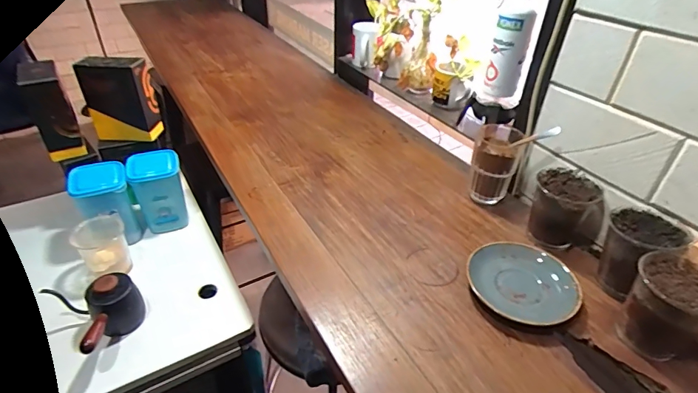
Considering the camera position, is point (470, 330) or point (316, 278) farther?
point (316, 278)

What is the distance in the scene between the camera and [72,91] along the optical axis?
0.716m

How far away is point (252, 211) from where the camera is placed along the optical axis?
68.7cm

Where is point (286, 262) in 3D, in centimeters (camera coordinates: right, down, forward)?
(-9.3, 9.9, 61.9)

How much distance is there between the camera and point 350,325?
514mm

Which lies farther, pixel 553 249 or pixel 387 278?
pixel 553 249

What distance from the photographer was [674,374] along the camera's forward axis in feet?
1.536

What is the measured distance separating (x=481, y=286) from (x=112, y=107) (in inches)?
28.93

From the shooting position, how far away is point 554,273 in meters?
0.530

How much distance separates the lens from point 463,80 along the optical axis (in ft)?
2.699

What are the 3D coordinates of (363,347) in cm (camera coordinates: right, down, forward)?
(1.7, 17.9, 49.0)

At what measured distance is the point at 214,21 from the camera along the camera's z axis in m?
1.449

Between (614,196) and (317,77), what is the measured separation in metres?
0.821

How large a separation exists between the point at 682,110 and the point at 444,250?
33.3 cm

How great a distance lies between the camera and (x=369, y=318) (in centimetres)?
52.1

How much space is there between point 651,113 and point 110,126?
0.899m

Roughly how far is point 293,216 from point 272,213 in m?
0.040

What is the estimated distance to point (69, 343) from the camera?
26.21 inches

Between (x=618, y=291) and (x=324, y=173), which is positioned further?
(x=324, y=173)

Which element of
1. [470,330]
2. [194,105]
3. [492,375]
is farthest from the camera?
[194,105]

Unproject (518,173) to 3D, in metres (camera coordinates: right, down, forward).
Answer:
(0.290, -0.039, 0.709)

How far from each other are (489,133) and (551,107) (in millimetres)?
105

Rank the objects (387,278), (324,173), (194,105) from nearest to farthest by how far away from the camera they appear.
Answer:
(387,278), (324,173), (194,105)
